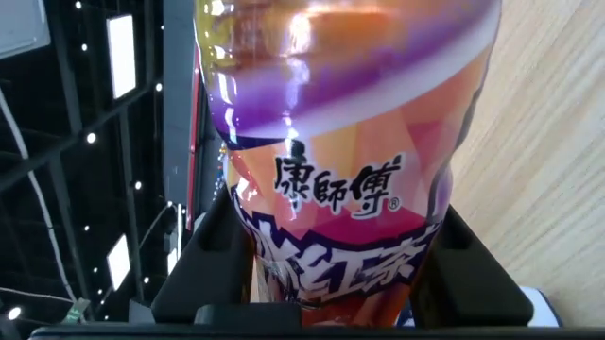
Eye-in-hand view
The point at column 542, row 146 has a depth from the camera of 191 mm.
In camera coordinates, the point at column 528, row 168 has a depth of 196 mm.
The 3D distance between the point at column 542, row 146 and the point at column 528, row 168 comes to 15 mm.
